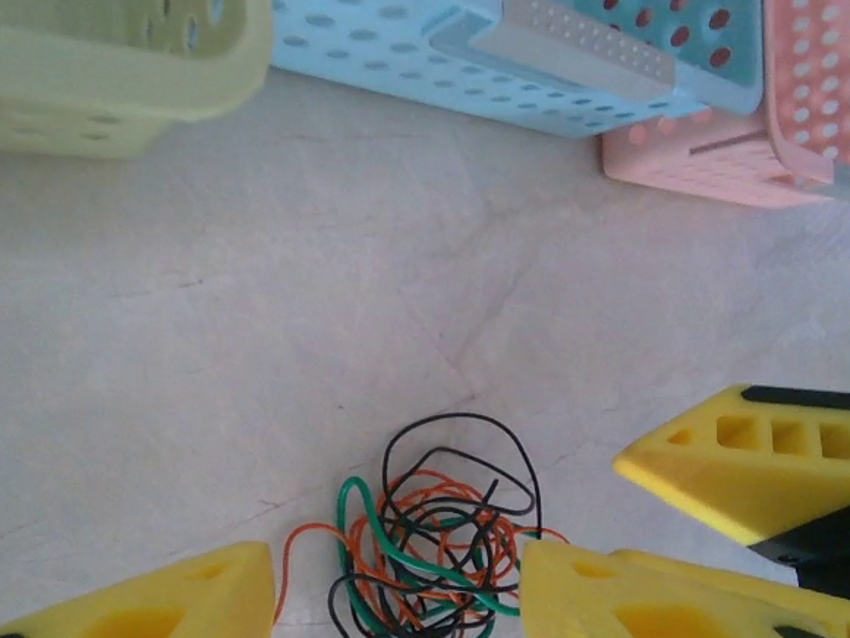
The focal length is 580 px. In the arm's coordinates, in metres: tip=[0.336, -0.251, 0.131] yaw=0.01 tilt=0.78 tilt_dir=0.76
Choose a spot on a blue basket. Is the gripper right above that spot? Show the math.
Blue basket: pixel (538, 65)
Where the gripper would land: (189, 479)
Error right in the image ≈ 0.072 m
Error up in the image ≈ 0.120 m
Image right, in the arm's axes = (cos(yaw), sin(yaw)) = (cos(0.01), sin(0.01)) = (1.000, 0.010)
Image up, in the arm's axes = (-sin(yaw), cos(yaw)) = (-0.010, 1.000)
Move = error right · image right + error up · image up = 0.072 · (1.000, 0.010) + 0.120 · (-0.010, 1.000) = (0.071, 0.121) m
Goal = tip + move = (0.336, -0.251) + (0.071, 0.121) = (0.407, -0.130) m
Length of the move = √(0.071² + 0.121²) = 0.140 m
Lined up (within 0.02 m)? 0.140 ≥ 0.02, so no
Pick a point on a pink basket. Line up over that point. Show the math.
Pink basket: pixel (796, 153)
Where the gripper would land: (189, 479)
Error right in the image ≈ 0.212 m
Error up in the image ≈ 0.122 m
Image right, in the arm's axes = (cos(yaw), sin(yaw)) = (cos(0.01), sin(0.01)) = (1.000, 0.010)
Image up, in the arm's axes = (-sin(yaw), cos(yaw)) = (-0.010, 1.000)
Move = error right · image right + error up · image up = 0.212 · (1.000, 0.010) + 0.122 · (-0.010, 1.000) = (0.211, 0.124) m
Goal = tip + move = (0.336, -0.251) + (0.211, 0.124) = (0.547, -0.127) m
Length of the move = √(0.211² + 0.124²) = 0.245 m
Lined up already (within 0.02 m)? 0.245 ≥ 0.02, so no
